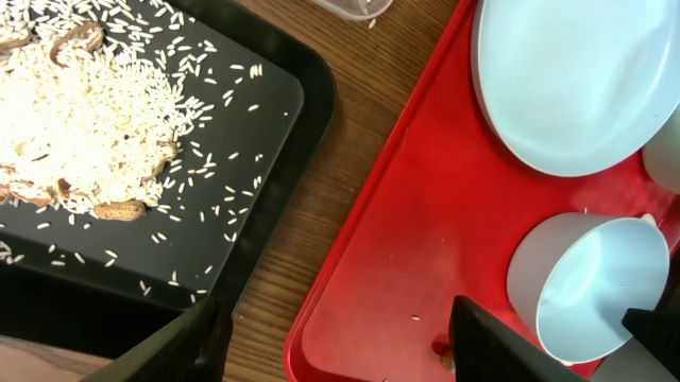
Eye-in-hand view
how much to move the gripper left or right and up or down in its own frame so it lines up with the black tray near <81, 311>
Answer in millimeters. Left: 143 mm / down: 70 mm.
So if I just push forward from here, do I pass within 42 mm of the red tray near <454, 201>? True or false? False.
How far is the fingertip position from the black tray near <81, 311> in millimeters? 174 mm.
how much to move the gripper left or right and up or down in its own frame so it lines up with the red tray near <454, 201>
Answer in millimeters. Right: 83 mm / down: 44 mm.
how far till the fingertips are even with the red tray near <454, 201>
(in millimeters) 152 mm.
